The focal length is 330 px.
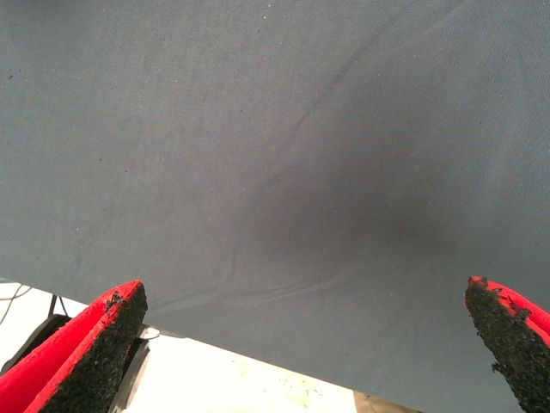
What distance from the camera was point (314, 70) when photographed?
0.210 meters

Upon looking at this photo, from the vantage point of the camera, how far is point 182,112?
22.2 cm

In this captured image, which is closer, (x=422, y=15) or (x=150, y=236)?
(x=422, y=15)

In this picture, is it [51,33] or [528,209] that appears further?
[528,209]

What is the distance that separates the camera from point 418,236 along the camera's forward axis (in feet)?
0.819

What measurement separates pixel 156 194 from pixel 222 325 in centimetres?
13.2

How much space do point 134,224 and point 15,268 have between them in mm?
118

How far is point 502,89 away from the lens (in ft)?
0.682

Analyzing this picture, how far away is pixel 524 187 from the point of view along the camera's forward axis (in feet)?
0.757

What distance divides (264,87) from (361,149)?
0.077 metres

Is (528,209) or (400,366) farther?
(400,366)

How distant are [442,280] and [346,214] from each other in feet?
0.323

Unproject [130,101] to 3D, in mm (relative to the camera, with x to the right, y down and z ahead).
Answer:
(-101, -68, 220)

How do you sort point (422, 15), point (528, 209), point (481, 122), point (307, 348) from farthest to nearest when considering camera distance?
1. point (307, 348)
2. point (528, 209)
3. point (481, 122)
4. point (422, 15)

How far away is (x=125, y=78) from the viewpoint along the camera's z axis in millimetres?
215

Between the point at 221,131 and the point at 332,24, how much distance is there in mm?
97

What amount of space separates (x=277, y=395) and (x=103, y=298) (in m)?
1.742

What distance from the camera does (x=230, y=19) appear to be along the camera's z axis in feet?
0.658

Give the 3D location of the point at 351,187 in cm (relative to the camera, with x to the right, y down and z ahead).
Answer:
(5.2, -1.1, 23.7)

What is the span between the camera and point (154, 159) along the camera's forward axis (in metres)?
0.235

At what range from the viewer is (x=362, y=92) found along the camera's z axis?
0.213 m

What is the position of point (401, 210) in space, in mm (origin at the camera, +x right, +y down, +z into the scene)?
(89, 6, 242)

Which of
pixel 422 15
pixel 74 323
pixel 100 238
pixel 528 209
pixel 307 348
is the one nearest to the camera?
pixel 74 323
